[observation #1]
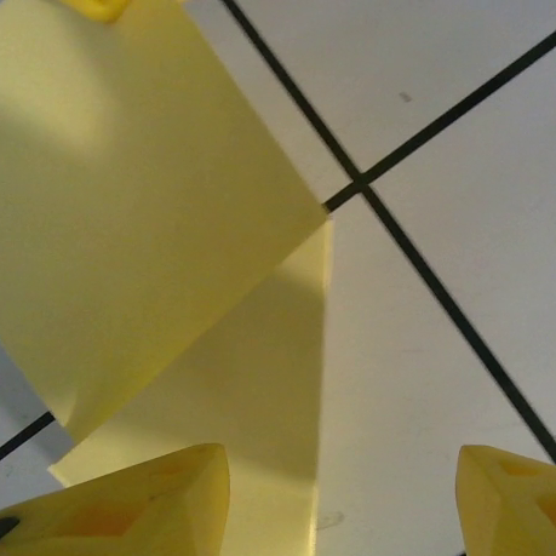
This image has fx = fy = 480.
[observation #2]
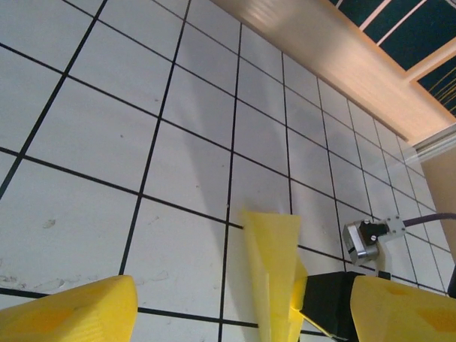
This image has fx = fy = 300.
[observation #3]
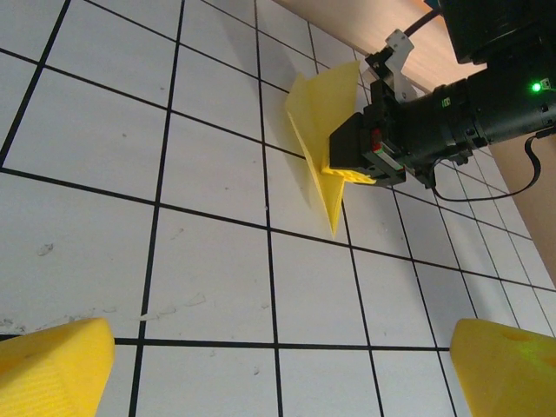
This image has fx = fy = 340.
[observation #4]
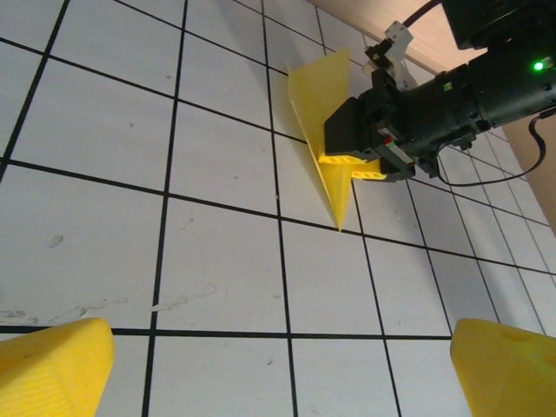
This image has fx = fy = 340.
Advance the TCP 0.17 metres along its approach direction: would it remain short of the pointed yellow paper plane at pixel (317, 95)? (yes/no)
yes
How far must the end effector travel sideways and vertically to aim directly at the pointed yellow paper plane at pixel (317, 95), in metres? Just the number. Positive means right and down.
0.042, -0.017
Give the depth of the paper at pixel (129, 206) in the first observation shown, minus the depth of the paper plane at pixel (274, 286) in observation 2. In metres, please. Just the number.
-0.175
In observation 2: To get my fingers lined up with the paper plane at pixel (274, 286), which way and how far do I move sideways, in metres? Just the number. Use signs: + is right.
0.033
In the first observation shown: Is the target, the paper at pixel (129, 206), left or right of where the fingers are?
left
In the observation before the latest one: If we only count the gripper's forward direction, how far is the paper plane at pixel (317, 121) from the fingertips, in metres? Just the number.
0.335
